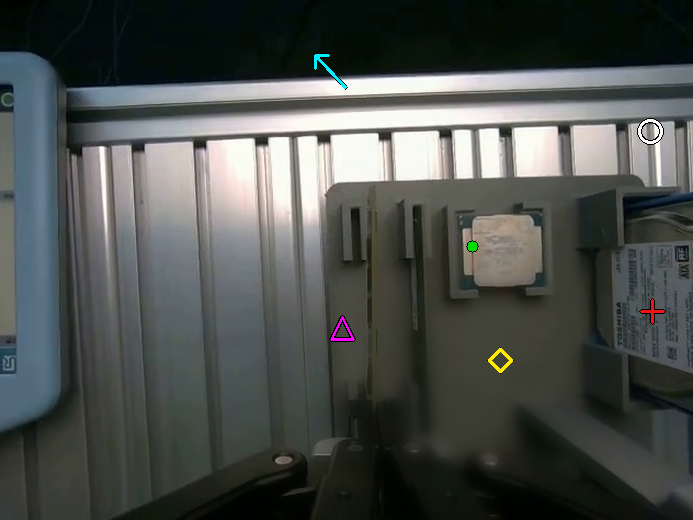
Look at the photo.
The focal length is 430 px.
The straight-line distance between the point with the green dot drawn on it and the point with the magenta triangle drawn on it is 4 inches.
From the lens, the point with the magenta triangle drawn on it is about 11 inches away.
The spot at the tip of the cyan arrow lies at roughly 43 inches from the camera.
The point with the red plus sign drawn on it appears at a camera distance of 9 inches.
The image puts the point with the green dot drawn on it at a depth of 10 inches.
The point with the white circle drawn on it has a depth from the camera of 11 inches.
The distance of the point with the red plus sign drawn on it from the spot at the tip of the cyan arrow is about 41 inches.
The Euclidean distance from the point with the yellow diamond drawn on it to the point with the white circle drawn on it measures 7 inches.
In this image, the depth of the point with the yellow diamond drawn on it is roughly 11 inches.
